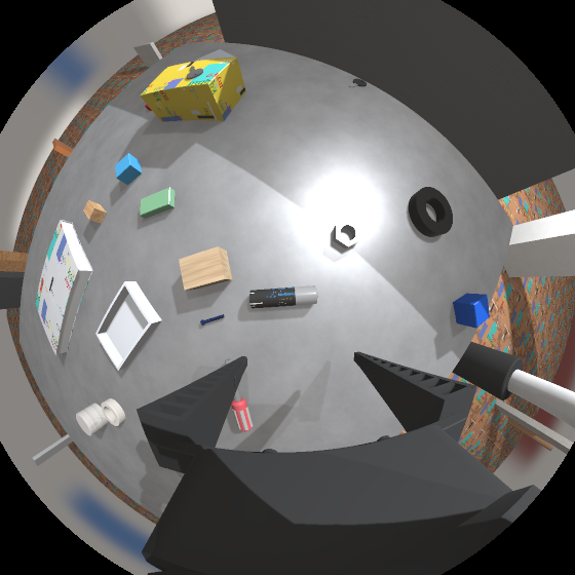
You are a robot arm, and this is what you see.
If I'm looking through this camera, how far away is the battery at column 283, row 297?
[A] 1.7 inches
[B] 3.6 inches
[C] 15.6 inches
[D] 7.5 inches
D
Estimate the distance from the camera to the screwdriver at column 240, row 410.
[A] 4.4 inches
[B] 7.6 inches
B
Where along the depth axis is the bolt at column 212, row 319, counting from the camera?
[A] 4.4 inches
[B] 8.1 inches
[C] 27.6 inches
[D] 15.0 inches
B
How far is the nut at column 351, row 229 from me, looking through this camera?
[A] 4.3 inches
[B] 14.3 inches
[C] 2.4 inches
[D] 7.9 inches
D
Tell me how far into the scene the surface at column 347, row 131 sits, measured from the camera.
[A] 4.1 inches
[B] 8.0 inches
B
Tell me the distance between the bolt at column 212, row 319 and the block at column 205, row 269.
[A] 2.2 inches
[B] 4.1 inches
A
